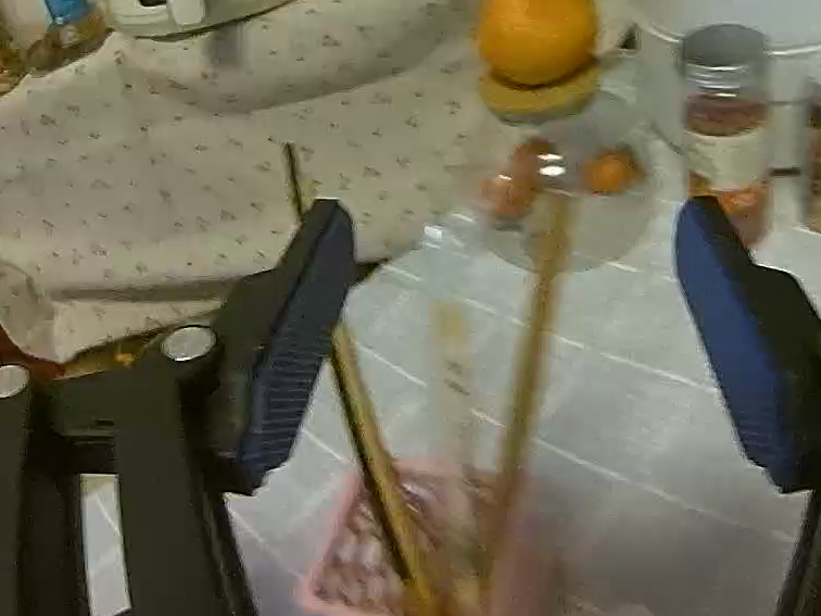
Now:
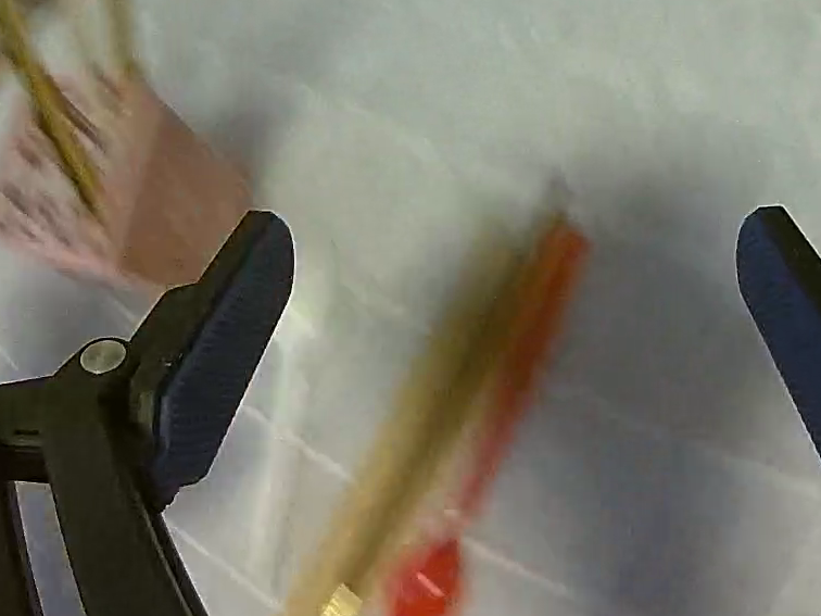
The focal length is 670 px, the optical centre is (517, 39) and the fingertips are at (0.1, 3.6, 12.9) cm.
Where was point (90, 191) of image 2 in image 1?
[416, 565]
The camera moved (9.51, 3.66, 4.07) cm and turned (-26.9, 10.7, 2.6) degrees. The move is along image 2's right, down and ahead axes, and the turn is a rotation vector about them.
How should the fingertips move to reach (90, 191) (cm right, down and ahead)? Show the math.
Match in image 1: (416, 565)
Lens distortion: too large to triangulate
Depth: about 23.4 cm
Right of the camera: about -17.9 cm
Down from the camera: about 6.4 cm
From the fingertips = (right, down, depth) - fingertips = (-17.9, 6.4, 23.4) - (0.1, 3.6, 12.9) = (-18.0, 2.8, 10.5) cm
Would the fingertips close on that exact spot? no
